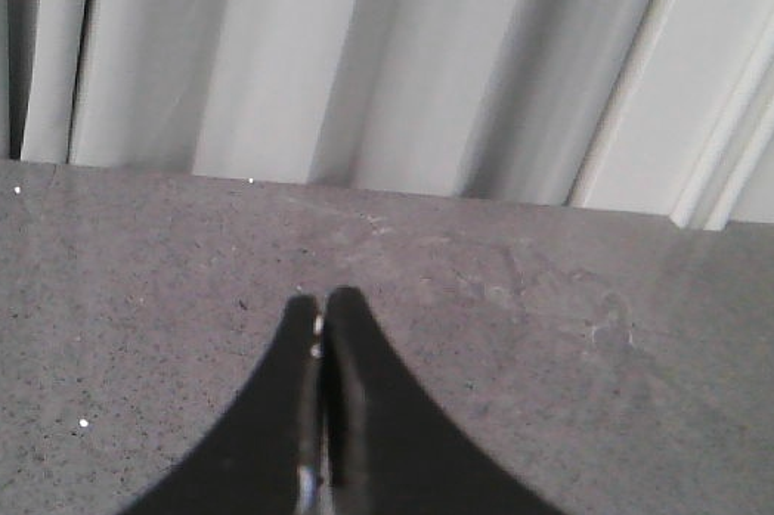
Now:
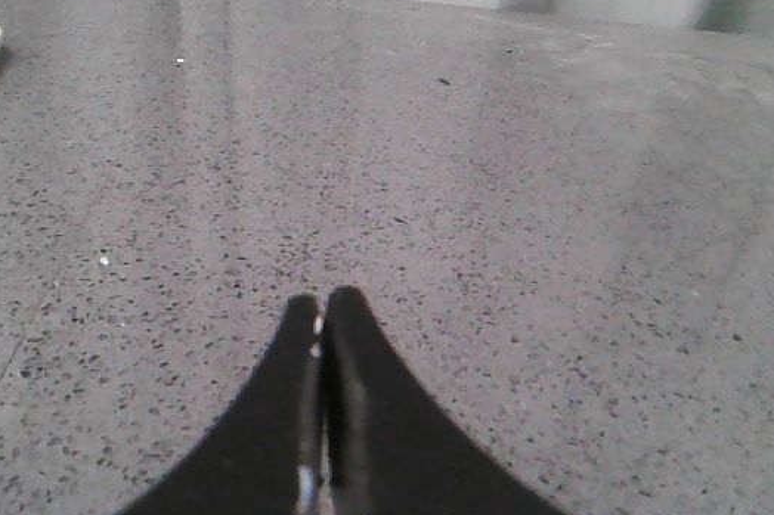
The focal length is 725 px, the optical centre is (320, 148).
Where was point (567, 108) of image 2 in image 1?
hidden
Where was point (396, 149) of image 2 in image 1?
[187, 405]
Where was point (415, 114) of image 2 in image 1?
[210, 353]
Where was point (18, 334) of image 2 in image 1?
out of view
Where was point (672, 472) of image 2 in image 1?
out of view
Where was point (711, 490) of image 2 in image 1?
out of view
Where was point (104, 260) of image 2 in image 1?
out of view
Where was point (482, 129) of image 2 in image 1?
hidden
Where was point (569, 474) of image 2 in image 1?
out of view
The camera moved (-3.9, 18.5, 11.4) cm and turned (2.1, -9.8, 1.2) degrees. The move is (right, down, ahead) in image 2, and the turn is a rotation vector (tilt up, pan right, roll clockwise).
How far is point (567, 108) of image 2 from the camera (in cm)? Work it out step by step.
In image 1: hidden, so can't triangulate
Estimated depth ~ 43.8 cm
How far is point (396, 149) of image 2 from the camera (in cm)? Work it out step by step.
In image 1: (187, 405)
Lens distortion: small
Corrected for the turn = (187, 405) rotated by (-2.1, 9.8, -1.2) degrees = (317, 432)
Shift in y = 432 - 149 = 283 px
Pixels from centre = 432 - 148 = 284 px
Depth = (focal length * move down - pixels from centre * move ahead) / shift = (725 * 18.5 - 284 * 11.4) / 283 = (13412.5 - 3237.6) / 283 = 10174.9 / 283 = 36.0 cm
